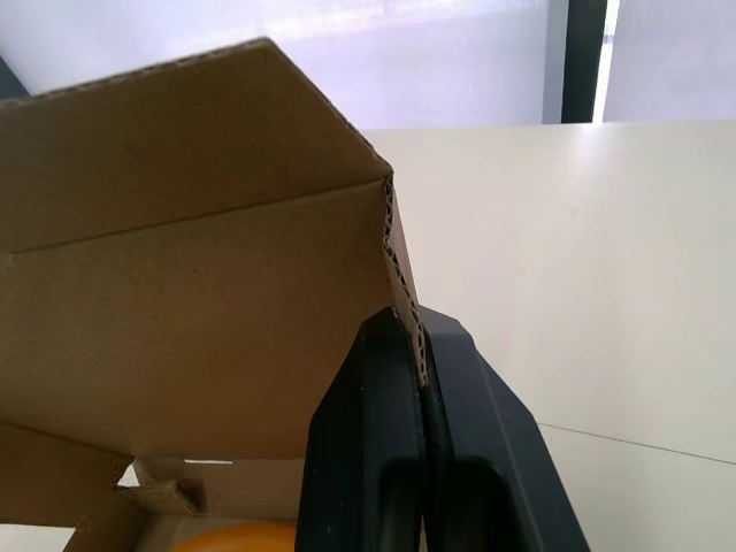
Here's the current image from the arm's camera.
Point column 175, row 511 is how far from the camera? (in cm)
around 25.0 cm
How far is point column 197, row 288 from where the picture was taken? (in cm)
around 9.9 cm
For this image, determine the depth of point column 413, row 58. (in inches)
around 31.2 in
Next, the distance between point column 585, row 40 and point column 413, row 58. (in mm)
around 278 mm
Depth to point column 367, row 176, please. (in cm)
around 7.4 cm
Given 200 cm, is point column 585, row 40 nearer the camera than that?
yes
